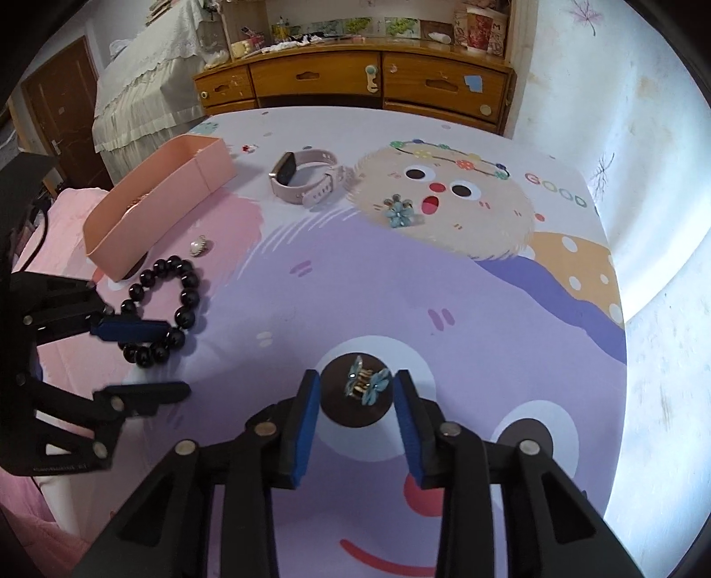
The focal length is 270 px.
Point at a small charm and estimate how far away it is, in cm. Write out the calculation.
Location: (401, 211)
Edge pixels: (384, 212), (413, 208)
Span in pixels = sqrt((413 - 384)^2 + (212 - 208)^2) = 29 px
Actual span: about 2.1 cm
Depth = focal length * actual span / span in pixels = 270 * 2.1 / 29 = 19.6 cm
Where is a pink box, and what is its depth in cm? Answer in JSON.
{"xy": [191, 165], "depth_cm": 19.9}
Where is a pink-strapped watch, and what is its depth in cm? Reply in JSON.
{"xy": [307, 195], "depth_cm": 19.5}
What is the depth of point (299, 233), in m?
0.19
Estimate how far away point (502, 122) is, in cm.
52.9
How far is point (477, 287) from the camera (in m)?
0.16
